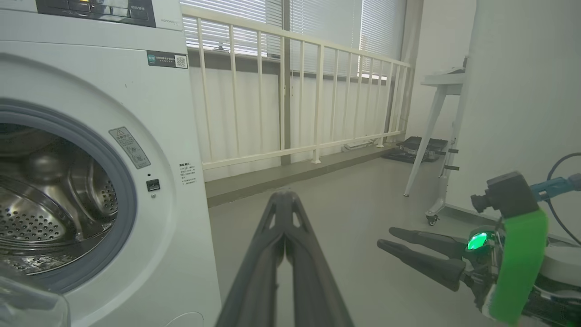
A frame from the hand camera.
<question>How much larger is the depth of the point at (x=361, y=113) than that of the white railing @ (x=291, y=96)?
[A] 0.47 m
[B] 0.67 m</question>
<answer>A</answer>
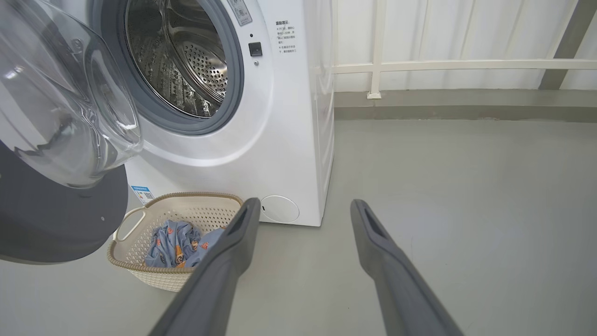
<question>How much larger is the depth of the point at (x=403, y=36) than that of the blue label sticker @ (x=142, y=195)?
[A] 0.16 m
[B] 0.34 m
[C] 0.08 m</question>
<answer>B</answer>
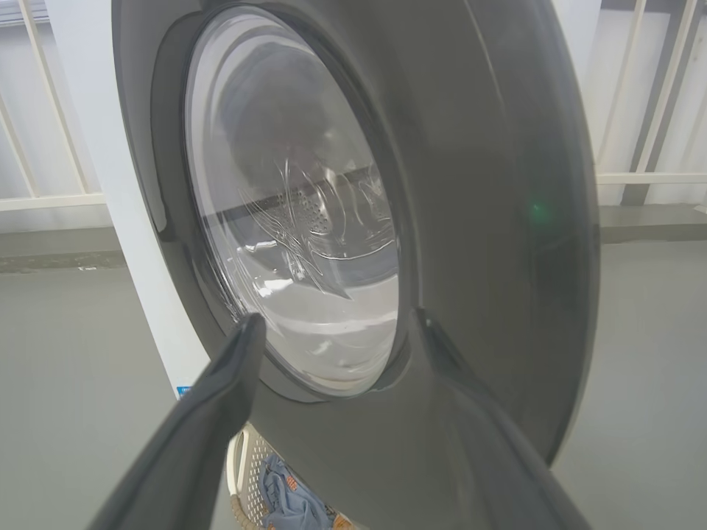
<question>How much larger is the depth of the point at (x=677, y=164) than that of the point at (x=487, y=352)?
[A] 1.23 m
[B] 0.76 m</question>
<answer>A</answer>
